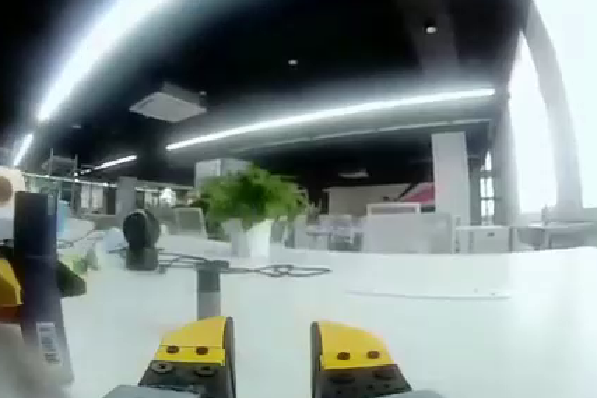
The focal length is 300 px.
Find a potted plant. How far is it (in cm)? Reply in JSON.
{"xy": [250, 207], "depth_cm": 93.6}
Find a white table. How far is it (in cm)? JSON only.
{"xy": [495, 326], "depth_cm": 25.7}
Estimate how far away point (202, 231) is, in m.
3.20
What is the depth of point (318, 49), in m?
2.97
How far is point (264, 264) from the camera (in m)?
0.83
